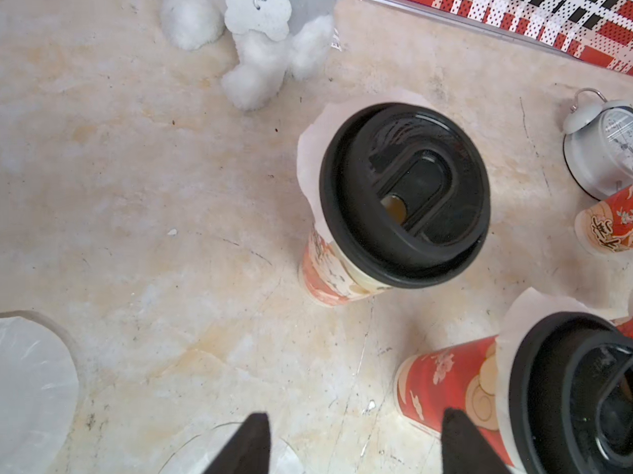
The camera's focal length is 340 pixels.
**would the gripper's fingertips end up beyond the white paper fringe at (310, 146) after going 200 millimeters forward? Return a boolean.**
true

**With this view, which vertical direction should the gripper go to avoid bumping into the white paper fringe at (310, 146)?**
down

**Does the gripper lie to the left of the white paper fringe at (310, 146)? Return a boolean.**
false

